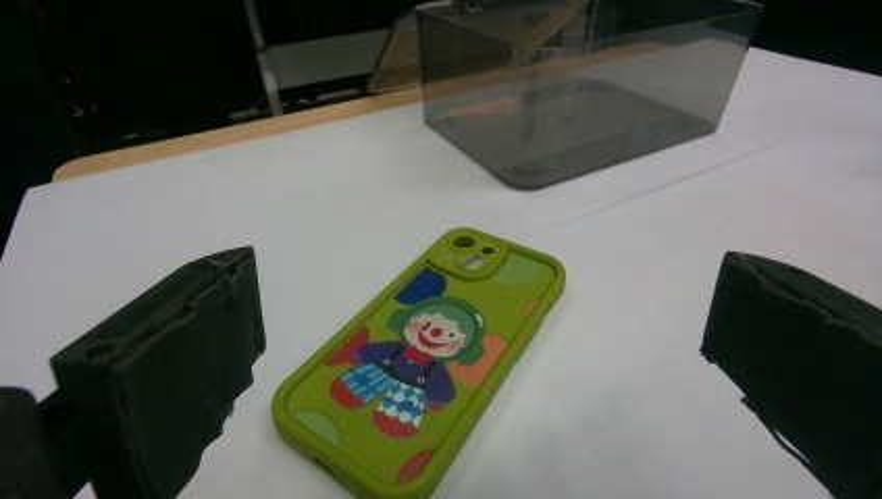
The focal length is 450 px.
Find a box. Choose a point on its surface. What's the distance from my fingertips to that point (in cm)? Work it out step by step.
Where the fingertips would meet: at (479, 279), depth ≈ 11.4 cm
Box: at (575, 84), depth ≈ 28.7 cm
Ahead = object depth − fingertip depth = 28.7 − 11.4 = 17.3 cm
Right of the fingertips ≈ 7.6 cm
Down from the fingertips ≈ -11.3 cm
Distance = √(ahead² + right² + down²) = √(17.3² + 7.6² + (-11.3)²) = 22.0 cm
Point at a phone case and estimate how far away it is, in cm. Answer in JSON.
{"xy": [381, 404], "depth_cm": 18.1}
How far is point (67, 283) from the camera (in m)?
0.262
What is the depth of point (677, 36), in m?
0.308
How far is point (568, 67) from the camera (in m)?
0.277
